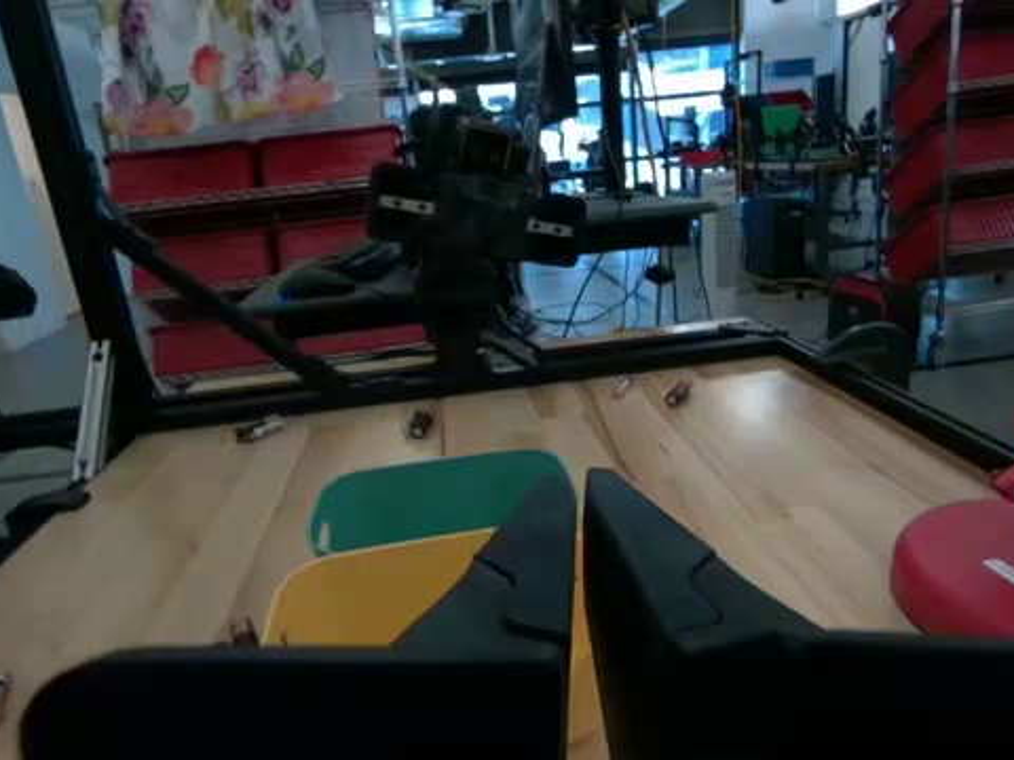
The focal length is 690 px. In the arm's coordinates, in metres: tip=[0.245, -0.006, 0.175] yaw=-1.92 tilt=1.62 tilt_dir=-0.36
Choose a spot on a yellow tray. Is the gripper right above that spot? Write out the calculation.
Yellow tray: pixel (355, 594)
Spot straight below the gripper: below the picture
Gap right in the picture ≈ -0.100 m
Gap up in the picture ≈ 0.205 m
Picture right, in the arm's axes = (cos(yaw), sin(yaw)) = (cos(-1.92), sin(-1.92)) = (-0.342, -0.940)
Picture up, in the arm's axes = (-sin(yaw), cos(yaw)) = (0.940, -0.342)
Move = gap right × picture right + gap up × picture up = -0.100 × (-0.342, -0.940) + 0.205 × (0.940, -0.342) = (0.227, 0.024) m
Target = tip + move = (0.245, -0.006) + (0.227, 0.024) = (0.472, 0.018) m
Length of the move = √(0.227² + 0.024²) = 0.228 m
Lined up (within 0.02 m)? 0.228 ≥ 0.02, so no
